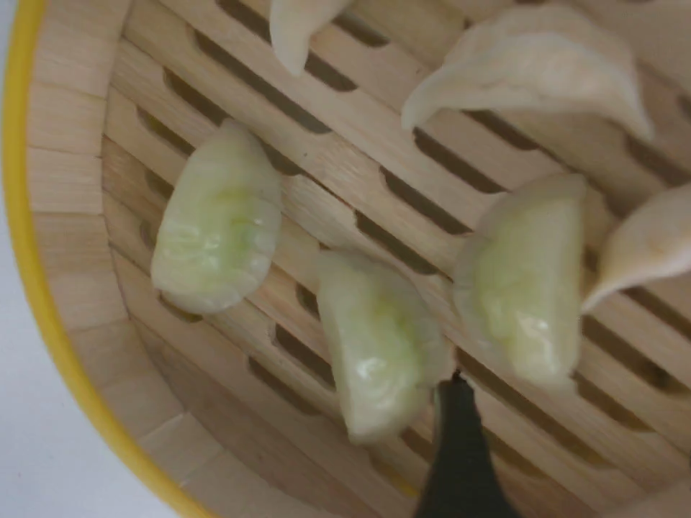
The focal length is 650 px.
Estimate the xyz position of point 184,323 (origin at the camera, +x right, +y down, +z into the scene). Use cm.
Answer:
(-4.9, 2.0, 19.8)

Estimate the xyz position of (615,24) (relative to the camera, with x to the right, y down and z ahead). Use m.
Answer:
(0.062, -0.054, 0.153)

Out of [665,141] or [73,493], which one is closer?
[665,141]

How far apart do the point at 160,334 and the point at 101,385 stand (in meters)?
0.027

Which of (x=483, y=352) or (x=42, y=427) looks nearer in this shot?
(x=483, y=352)

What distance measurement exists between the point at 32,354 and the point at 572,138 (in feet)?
0.711

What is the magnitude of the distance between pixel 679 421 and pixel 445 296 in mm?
64

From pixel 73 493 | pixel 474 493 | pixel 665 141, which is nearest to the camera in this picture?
pixel 474 493

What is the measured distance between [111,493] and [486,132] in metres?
0.196

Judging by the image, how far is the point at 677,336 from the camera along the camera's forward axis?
15.8 centimetres

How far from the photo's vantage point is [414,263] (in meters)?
0.175

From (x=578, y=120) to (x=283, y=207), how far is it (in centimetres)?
7.9

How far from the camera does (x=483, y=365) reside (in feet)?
0.571

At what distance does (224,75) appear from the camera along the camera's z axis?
185mm

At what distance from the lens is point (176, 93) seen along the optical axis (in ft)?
0.615

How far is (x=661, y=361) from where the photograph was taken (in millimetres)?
161

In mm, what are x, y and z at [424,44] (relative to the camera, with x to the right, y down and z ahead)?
(20, -54, 166)

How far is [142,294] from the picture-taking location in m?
0.198

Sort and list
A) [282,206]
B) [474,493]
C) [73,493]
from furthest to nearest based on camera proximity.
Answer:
[73,493] → [282,206] → [474,493]

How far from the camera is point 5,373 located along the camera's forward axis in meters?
0.264

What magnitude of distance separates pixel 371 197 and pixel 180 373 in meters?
0.081

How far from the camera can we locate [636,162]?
0.152 meters
